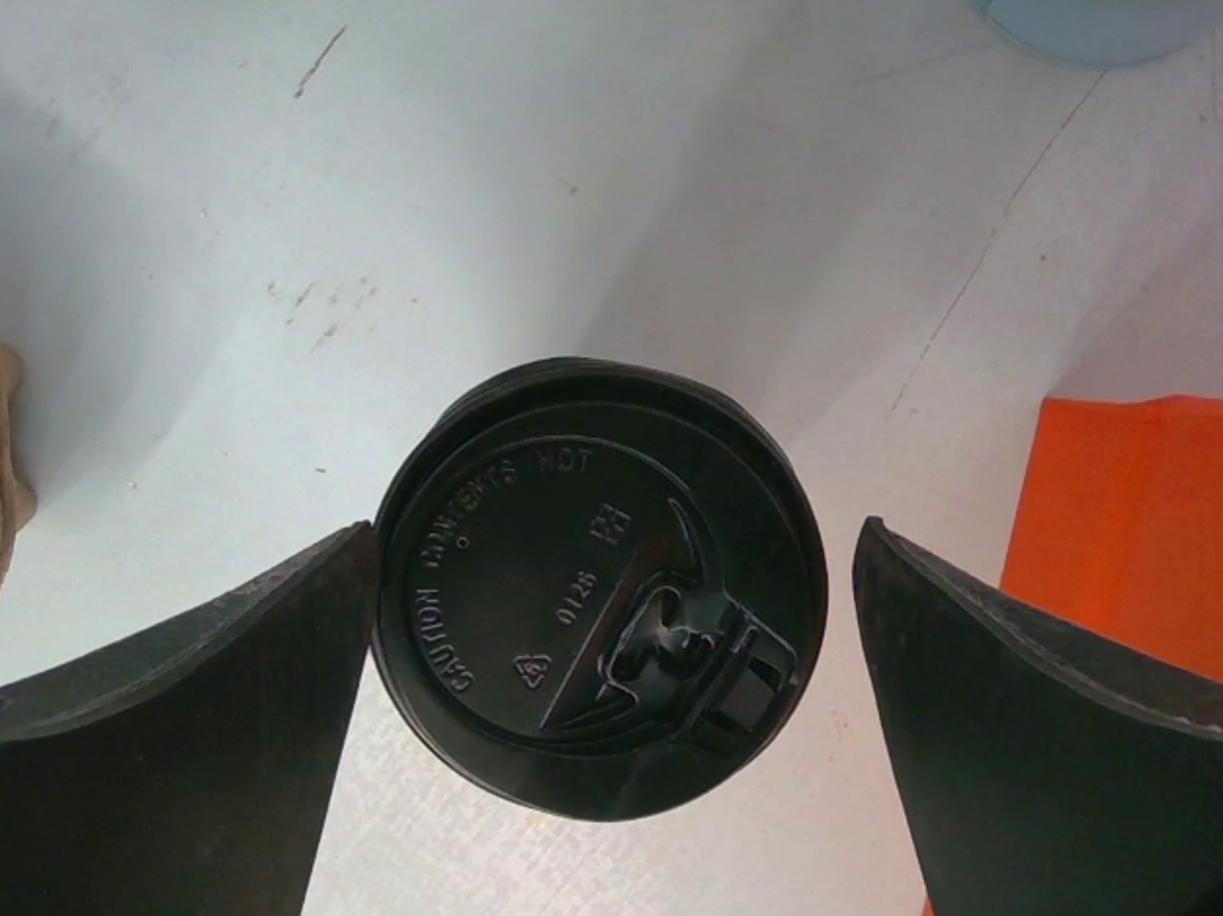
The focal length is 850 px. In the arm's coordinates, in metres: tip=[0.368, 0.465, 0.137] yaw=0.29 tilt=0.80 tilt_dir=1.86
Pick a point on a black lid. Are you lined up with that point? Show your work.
Black lid: pixel (606, 582)
Where the gripper would land if lowered straight down: (613, 542)
Offset right in the picture ≈ -0.001 m
Offset up in the picture ≈ -0.007 m
Picture right, in the arm's axes = (cos(yaw), sin(yaw)) = (cos(0.29), sin(0.29)) = (0.958, 0.286)
Picture up, in the arm's axes = (-sin(yaw), cos(yaw)) = (-0.286, 0.958)
Move = offset right × picture right + offset up × picture up = -0.001 × (0.958, 0.286) + (-0.007) × (-0.286, 0.958) = (0.001, -0.007) m
Target = tip + move = (0.368, 0.465) + (0.001, -0.007) = (0.369, 0.458) m
Length of the move = √(0.001² + (-0.007)²) = 0.007 m
Lined up (within 0.02 m)? 0.007 < 0.02, so yes
